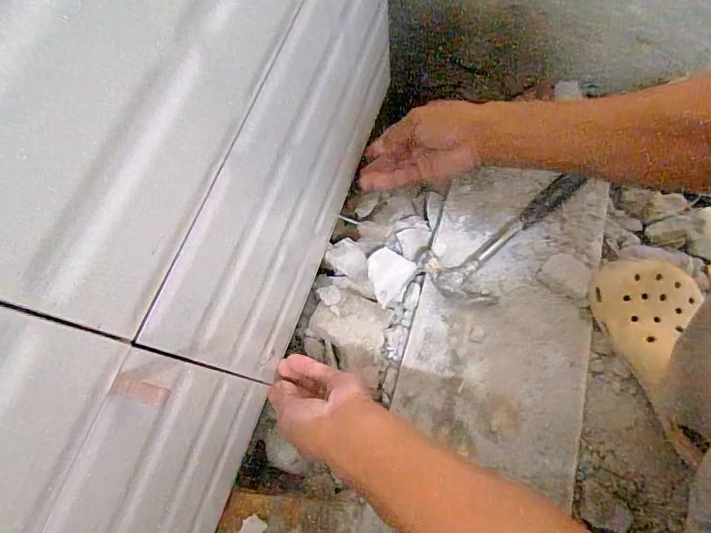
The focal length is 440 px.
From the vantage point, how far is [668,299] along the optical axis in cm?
43.0

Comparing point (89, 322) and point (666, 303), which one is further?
point (666, 303)

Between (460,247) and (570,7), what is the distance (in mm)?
300

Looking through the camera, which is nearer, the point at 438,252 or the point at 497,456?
the point at 497,456

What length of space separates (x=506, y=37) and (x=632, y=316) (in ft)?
1.24

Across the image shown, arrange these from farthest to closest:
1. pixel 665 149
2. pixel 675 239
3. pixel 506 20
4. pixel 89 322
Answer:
pixel 506 20, pixel 675 239, pixel 665 149, pixel 89 322

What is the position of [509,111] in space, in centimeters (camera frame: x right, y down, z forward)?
(14.9, -14.8, 41.5)

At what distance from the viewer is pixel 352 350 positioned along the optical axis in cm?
50.2

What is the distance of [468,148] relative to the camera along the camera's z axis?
0.44m

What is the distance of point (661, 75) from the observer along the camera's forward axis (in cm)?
52.4

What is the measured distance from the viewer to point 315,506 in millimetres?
451

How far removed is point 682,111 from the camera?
0.33m

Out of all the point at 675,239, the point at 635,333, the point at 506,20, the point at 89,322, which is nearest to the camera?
the point at 89,322

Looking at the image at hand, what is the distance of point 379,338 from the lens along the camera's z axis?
0.51 meters

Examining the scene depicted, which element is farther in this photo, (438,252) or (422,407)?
(438,252)

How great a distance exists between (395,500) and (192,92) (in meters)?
0.26

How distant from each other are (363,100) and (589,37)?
0.30m

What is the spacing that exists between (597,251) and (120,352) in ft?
1.61

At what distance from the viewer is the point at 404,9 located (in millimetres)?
566

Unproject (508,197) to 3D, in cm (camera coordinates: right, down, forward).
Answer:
(19.1, -8.6, 53.9)

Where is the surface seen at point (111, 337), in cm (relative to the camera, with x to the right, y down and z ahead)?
(-11.0, 3.2, 21.0)

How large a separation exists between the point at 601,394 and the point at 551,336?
0.270ft

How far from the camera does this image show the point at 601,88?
0.57m
